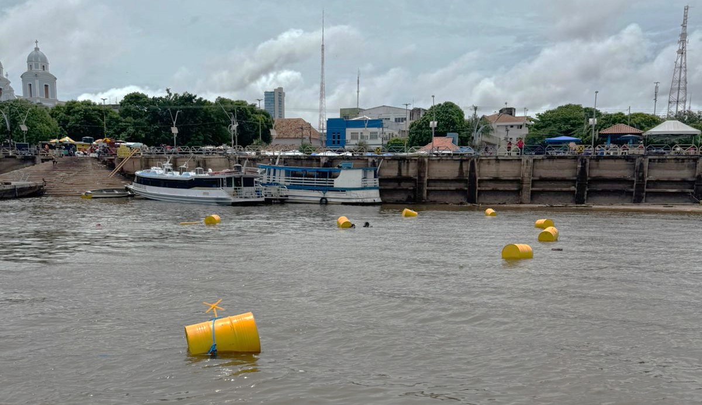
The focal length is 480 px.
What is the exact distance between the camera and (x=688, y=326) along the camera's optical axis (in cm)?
1089

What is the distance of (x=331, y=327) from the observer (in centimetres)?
1070

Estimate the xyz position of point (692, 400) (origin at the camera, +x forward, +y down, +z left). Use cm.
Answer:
(771, 315, -546)

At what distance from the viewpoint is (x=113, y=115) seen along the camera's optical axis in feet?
252

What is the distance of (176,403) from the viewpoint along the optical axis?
7.58 m

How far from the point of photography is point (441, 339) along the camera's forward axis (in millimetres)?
10078

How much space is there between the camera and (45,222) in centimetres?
2745

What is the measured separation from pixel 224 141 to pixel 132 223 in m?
51.9

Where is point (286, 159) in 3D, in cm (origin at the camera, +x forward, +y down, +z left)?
(4606, -410, 616)

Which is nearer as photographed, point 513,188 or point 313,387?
point 313,387

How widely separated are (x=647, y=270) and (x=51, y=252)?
72.1 feet

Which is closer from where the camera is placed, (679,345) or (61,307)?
(679,345)

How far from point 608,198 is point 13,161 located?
55930 millimetres

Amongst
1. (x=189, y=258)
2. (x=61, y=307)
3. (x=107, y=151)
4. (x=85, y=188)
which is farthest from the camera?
(x=107, y=151)

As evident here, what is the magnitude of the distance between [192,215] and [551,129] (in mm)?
60101

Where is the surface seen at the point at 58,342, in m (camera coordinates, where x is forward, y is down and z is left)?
(9.91, 2.86, 6.01)

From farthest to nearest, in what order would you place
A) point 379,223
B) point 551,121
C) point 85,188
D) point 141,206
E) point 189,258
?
point 551,121 → point 85,188 → point 141,206 → point 379,223 → point 189,258

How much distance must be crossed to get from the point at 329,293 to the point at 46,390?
274 inches

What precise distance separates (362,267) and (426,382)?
8.43 m

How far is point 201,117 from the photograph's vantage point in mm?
67062

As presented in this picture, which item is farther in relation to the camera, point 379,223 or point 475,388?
point 379,223

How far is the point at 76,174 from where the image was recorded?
4697cm

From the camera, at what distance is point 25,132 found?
63.5m
